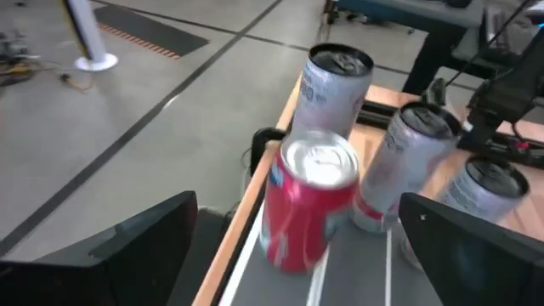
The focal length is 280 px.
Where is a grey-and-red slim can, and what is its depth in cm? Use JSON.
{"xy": [337, 72], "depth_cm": 20.8}
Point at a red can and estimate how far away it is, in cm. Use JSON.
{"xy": [312, 183], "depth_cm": 17.1}
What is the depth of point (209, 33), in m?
2.833
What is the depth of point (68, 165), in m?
1.522
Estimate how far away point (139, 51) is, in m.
2.460
